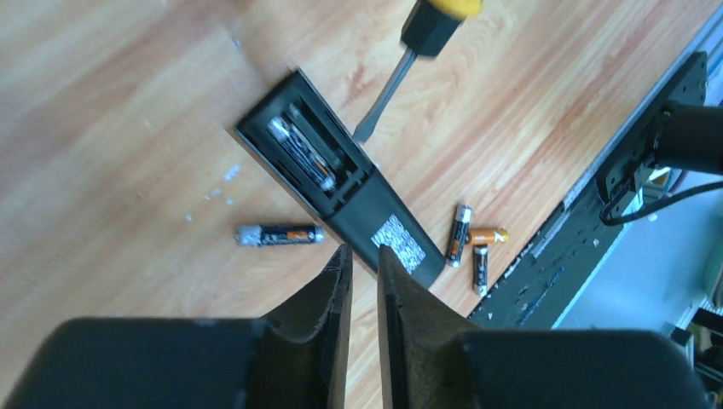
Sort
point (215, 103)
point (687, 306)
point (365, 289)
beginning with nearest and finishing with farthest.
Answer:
point (215, 103), point (365, 289), point (687, 306)

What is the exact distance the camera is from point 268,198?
0.177m

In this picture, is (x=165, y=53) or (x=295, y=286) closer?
(x=165, y=53)

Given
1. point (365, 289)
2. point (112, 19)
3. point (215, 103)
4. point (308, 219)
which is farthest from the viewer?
point (365, 289)

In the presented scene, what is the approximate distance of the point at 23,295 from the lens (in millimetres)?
135

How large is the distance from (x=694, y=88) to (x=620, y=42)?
0.157 meters

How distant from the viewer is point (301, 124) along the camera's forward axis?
0.540ft

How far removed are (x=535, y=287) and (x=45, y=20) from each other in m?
0.363

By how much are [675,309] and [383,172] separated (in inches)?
27.52

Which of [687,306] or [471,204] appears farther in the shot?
[687,306]

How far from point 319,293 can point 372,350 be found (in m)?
0.170

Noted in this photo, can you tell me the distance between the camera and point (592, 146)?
1.082 feet

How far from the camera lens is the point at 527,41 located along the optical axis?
0.245 meters

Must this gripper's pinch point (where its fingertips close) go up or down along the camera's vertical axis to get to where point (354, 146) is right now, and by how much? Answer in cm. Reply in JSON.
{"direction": "up", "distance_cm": 4.8}

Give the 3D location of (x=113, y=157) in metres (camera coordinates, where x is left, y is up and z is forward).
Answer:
(0.096, 0.019, 0.138)

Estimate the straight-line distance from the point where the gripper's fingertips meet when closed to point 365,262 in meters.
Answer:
0.070

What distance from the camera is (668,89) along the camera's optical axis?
36.9cm

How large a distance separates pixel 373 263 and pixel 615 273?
37.0 cm

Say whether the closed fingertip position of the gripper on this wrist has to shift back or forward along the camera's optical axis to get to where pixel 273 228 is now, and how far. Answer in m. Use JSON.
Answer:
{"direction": "forward", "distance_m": 0.026}

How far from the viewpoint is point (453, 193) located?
9.69 inches

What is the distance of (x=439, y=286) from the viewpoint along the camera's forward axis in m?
0.265

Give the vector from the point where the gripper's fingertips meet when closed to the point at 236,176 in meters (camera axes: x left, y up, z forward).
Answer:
(0.058, 0.031, 0.016)

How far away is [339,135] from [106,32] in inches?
3.79

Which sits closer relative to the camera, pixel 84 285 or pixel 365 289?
pixel 84 285

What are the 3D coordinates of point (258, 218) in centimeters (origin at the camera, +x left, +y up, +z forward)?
(5.2, -0.5, 17.7)

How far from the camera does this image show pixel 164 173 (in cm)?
14.9

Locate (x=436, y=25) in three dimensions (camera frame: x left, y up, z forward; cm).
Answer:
(-1.8, 4.9, 9.8)
